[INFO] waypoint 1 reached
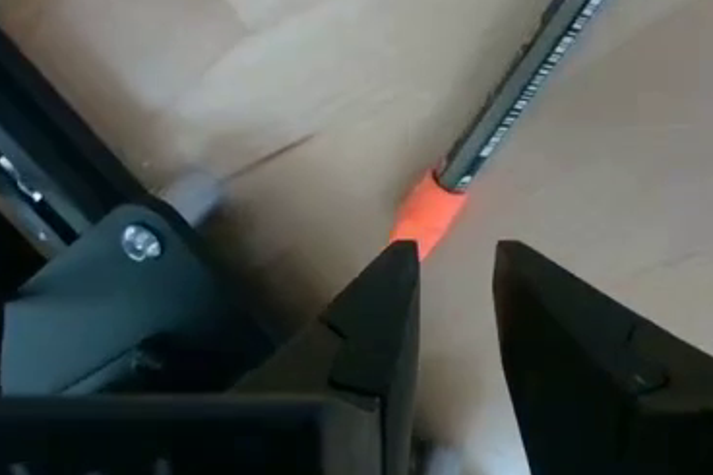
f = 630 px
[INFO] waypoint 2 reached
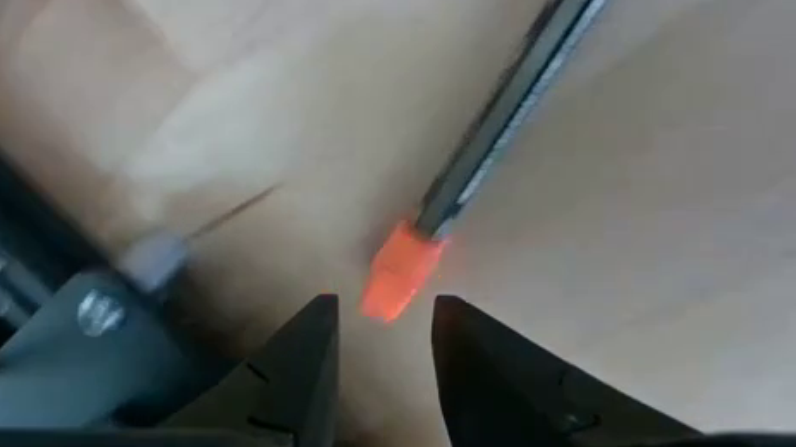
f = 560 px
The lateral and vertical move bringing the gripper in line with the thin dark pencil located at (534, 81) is 2.5 cm to the right and 4.7 cm up.
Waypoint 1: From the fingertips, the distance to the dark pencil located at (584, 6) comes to 5.6 cm.
